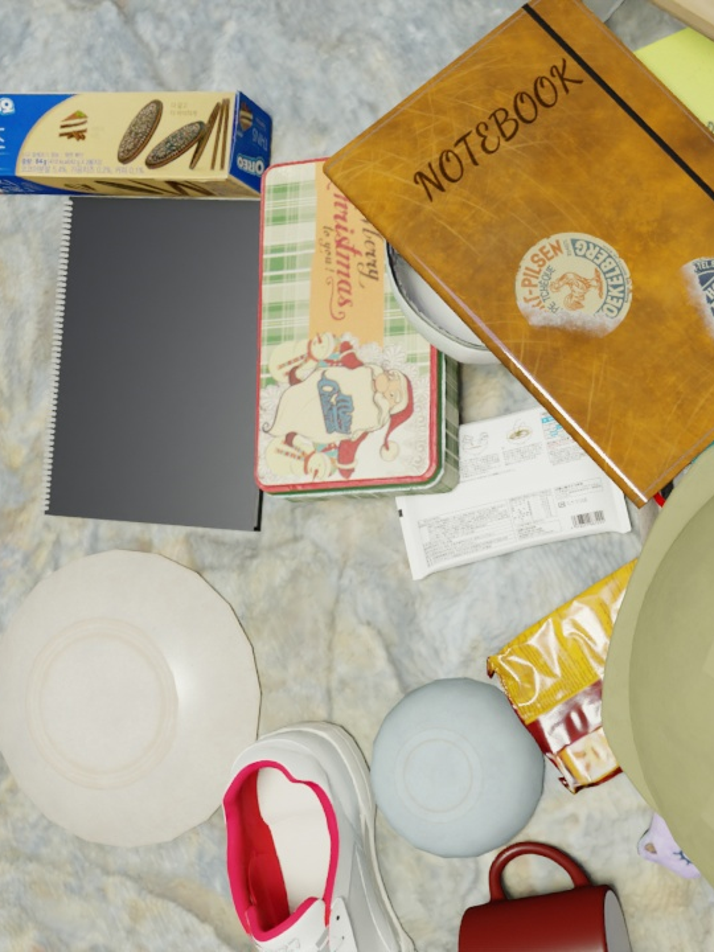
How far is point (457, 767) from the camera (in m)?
0.688
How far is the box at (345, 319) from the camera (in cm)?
71.3
